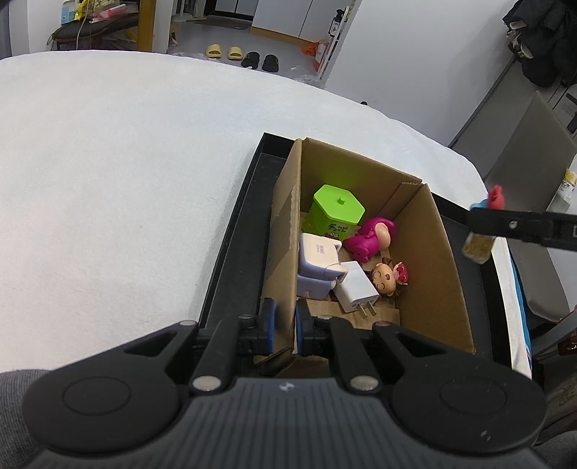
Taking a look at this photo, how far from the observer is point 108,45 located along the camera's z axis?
2.865 feet

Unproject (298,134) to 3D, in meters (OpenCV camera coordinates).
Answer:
(0.020, -0.176, 0.418)

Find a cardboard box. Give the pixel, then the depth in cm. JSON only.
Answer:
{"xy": [429, 253], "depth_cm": 23.5}

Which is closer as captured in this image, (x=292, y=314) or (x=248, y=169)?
(x=292, y=314)

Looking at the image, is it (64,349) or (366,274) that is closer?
(64,349)

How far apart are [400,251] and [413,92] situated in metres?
1.39

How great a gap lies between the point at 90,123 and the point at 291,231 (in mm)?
386

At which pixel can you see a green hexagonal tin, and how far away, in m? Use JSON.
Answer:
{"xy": [337, 213], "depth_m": 0.257}

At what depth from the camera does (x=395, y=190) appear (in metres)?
0.28

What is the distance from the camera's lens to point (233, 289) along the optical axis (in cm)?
24.4

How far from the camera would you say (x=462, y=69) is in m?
1.00

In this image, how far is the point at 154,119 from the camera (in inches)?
13.80

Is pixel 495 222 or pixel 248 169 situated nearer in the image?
pixel 495 222

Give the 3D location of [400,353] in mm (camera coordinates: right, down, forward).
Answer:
(33, 32, 69)

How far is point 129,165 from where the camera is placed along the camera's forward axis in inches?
11.52

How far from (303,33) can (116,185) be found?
242.7 cm

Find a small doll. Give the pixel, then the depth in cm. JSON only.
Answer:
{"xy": [388, 280], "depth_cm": 25.3}

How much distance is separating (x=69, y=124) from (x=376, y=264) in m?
0.50

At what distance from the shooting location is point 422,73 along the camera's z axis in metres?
1.11

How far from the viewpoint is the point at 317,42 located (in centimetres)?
191.2

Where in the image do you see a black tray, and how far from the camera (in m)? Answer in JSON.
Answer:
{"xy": [238, 235], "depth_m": 0.280}
